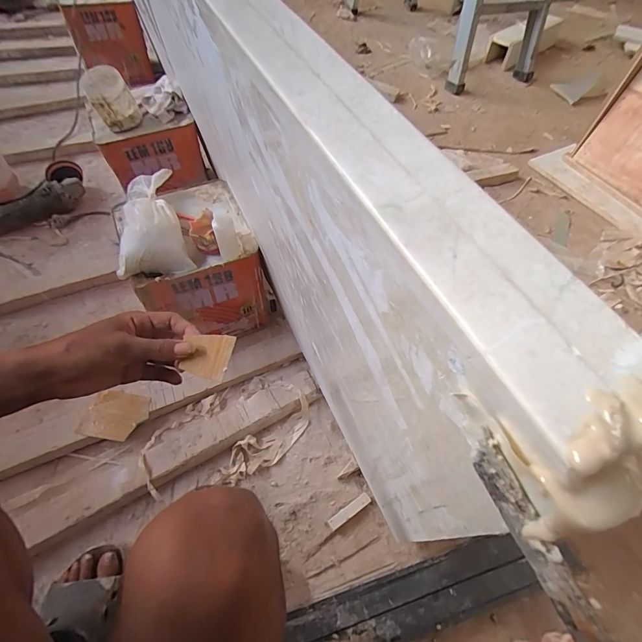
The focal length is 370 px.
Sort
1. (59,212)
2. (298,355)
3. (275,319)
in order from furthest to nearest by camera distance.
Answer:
(59,212)
(275,319)
(298,355)

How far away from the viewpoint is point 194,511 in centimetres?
28.9

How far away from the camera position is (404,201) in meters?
0.12

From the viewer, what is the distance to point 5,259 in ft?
3.37

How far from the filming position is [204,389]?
77.8 cm

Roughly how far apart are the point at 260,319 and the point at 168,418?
28.9 cm

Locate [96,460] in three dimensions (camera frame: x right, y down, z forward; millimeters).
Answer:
(-442, 275, 719)

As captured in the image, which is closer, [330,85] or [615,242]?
[330,85]

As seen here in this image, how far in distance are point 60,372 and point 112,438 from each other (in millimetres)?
465

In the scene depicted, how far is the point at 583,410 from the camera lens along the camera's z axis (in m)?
0.09

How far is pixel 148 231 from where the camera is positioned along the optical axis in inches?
25.20

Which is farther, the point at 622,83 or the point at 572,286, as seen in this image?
the point at 622,83

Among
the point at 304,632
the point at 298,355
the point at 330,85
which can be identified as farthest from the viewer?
the point at 298,355

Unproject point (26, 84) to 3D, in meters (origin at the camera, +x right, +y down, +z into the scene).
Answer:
(-1.463, -1.176, 1.818)

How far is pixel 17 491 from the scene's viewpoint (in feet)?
2.27

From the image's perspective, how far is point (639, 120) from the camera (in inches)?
47.60

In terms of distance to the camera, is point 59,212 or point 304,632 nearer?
point 304,632

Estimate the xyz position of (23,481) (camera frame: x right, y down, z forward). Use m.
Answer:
(-0.569, 0.306, 0.698)

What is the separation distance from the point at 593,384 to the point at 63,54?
294.5cm

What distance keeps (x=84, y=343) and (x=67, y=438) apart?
51.8 cm

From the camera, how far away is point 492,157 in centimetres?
145.9

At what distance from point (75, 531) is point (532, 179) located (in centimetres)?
167.4

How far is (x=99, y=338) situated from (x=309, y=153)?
0.27 metres
